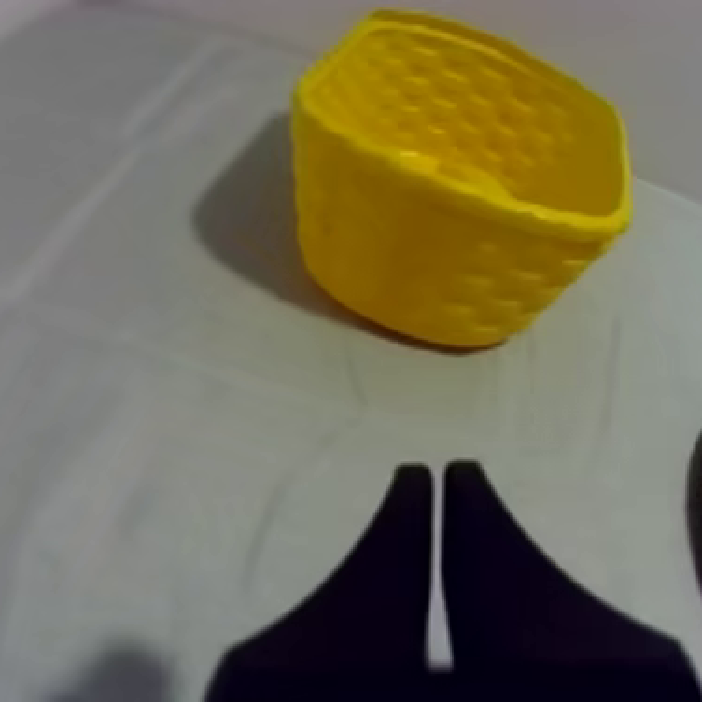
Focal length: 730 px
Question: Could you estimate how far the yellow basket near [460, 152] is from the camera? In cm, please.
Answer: 55.5 cm

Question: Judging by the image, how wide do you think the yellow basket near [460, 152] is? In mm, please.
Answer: 175 mm

